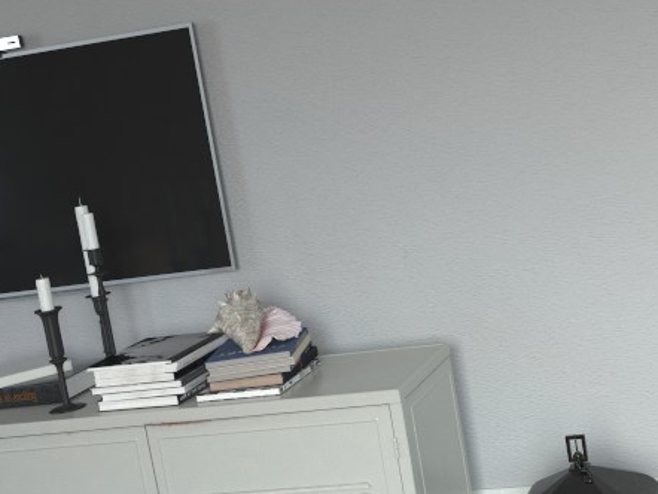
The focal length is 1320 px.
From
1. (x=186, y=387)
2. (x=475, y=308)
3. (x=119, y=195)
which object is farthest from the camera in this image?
(x=119, y=195)

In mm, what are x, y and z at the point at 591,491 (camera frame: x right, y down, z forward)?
(525, 492, 2616)

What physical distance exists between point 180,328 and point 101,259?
0.40m

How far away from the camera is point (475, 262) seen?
3.11 meters

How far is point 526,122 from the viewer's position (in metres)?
3.01

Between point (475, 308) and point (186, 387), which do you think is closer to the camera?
point (186, 387)

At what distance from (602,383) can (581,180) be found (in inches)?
18.9

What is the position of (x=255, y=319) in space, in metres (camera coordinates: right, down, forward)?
(-0.16, 0.16, 2.91)

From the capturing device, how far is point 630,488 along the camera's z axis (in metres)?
2.64

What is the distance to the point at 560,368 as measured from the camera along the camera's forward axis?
10.1ft

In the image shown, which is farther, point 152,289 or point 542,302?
point 152,289

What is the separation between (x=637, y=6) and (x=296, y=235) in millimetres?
992

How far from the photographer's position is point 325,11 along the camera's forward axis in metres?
3.13

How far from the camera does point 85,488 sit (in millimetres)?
2966

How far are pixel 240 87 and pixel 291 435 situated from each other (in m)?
0.91

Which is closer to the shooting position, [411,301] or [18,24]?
[411,301]

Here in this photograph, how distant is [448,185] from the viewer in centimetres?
310

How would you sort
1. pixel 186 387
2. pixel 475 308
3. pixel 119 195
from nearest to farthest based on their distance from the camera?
pixel 186 387
pixel 475 308
pixel 119 195

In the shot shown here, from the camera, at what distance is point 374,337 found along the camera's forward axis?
3.23 metres

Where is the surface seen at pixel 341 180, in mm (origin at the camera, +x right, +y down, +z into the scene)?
(32, -159, 3189)

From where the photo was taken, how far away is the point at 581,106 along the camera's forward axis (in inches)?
116

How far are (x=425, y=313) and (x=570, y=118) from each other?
592 millimetres

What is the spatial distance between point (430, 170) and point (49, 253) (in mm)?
1021
